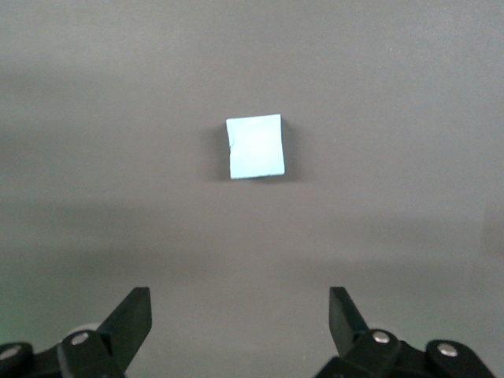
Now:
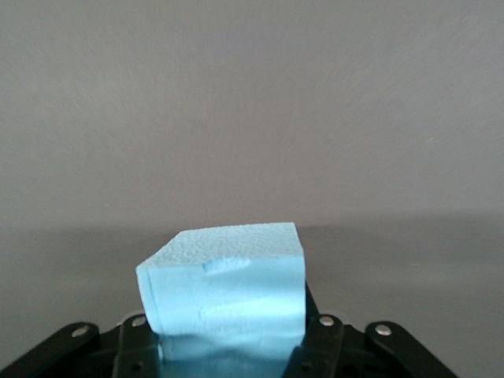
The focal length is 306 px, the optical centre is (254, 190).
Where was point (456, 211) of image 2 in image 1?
[398, 90]
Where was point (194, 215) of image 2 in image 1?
[257, 79]
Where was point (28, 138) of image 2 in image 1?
[165, 25]
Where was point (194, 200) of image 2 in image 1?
[257, 70]
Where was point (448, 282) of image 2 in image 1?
[389, 129]
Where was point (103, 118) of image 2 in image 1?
[210, 17]
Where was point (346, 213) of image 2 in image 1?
[339, 86]
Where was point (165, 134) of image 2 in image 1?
[245, 30]
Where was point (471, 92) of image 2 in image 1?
[414, 22]
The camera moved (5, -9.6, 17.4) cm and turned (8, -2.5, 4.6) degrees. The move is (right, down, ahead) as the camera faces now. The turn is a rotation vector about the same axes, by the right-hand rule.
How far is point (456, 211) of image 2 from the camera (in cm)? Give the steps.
Same point in image 1: (398, 90)
Lens distortion: small
Without the rotation = (398, 90) rotated by (-8, 2.5, -4.6) degrees = (402, 123)
Disparity in y = 123 - 211 = -88 px
Pixels from centre = 123 - 190 = -67 px
Depth = (focal length · move down - pixels from centre · move ahead) / disparity = (306 · (-9.6) - (-67) · 17.4) / (-88) = (-2937.6 - (-1165.8)) / (-88) = -1771.8 / (-88) = 20.1 cm
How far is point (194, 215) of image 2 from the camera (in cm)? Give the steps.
Same point in image 1: (257, 79)
Lens distortion: small
Without the rotation = (257, 79) rotated by (-8, 2.5, -4.6) degrees = (263, 125)
Disparity in y = 125 - 215 = -90 px
Pixels from centre = 125 - 190 = -65 px
Depth = (focal length · move down - pixels from centre · move ahead) / disparity = (306 · (-9.6) - (-65) · 17.4) / (-90) = (-2937.6 - (-1131)) / (-90) = -1806.6 / (-90) = 20.1 cm
